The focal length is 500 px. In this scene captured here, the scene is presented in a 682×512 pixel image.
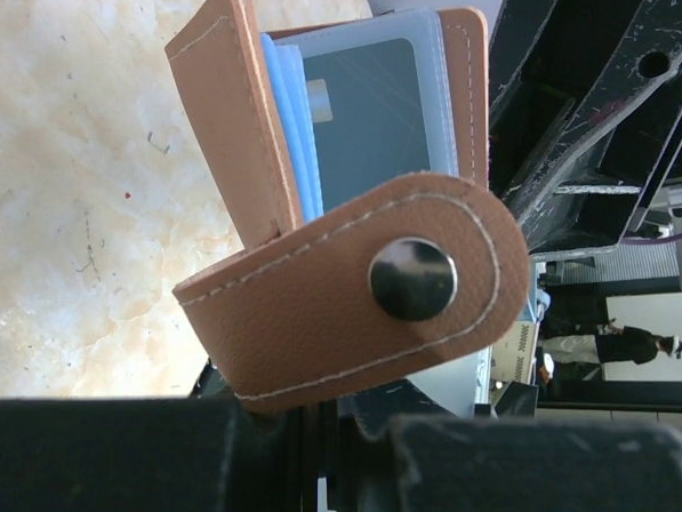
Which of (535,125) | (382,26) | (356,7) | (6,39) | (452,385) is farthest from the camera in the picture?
(452,385)

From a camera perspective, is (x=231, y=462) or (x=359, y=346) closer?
(x=231, y=462)

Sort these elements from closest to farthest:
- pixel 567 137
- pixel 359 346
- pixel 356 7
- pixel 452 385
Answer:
pixel 359 346 → pixel 567 137 → pixel 356 7 → pixel 452 385

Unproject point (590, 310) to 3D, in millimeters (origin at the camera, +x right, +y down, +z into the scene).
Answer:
(2173, 474, 4374)

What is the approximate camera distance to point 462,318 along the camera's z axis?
59 millimetres

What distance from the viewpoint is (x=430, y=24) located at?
10.9 cm

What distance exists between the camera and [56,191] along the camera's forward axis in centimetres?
21.2

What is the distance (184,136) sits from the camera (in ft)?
0.939

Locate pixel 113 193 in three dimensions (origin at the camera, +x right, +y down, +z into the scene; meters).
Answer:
(-0.112, -0.031, 0.239)

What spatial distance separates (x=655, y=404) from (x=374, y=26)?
4426 mm

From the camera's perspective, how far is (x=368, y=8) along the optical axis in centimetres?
58.1

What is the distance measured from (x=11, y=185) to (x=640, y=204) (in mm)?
246

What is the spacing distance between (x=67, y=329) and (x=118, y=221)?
0.191ft

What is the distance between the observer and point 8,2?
20.1 centimetres

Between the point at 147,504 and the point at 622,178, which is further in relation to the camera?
the point at 622,178

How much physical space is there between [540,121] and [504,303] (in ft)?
0.437

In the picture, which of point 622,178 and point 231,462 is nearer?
point 231,462

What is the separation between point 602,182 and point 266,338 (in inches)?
6.04

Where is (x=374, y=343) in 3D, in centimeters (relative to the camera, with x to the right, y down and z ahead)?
(0.4, 1.1, 6.2)

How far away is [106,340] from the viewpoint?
0.746 ft

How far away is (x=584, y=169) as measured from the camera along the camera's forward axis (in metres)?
0.172

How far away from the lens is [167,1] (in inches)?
11.23
